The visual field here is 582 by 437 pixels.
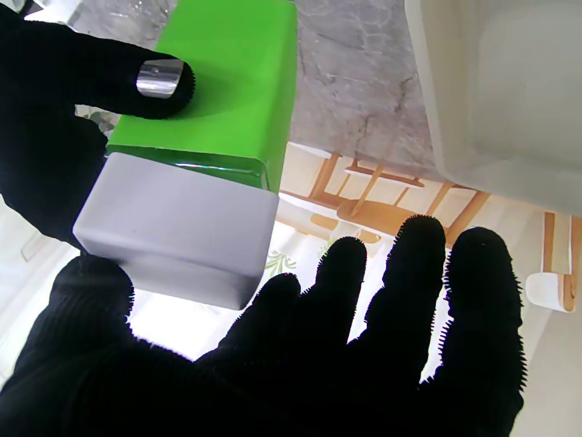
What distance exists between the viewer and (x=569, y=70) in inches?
9.99

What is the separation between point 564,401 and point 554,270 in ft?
0.510

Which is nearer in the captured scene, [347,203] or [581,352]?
[581,352]

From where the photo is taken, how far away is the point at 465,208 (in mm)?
517

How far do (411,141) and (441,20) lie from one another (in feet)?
0.827

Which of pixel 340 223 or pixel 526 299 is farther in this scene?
pixel 340 223

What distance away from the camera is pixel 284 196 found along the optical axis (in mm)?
686

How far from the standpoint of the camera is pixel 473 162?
419 millimetres

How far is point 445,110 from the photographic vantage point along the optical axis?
32.0 cm

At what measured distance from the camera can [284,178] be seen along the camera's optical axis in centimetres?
70.8

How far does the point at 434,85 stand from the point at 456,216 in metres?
0.291

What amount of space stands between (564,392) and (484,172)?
0.255 m

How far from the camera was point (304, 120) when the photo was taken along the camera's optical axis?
0.592 m

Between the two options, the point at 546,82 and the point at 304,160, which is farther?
the point at 304,160

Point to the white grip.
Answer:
[181, 230]

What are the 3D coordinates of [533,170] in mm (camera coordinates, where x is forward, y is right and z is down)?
(382, 274, -54)

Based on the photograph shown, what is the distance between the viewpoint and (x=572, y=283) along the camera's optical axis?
1.349ft

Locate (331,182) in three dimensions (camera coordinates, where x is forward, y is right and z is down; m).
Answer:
(0.660, 0.079, -0.070)
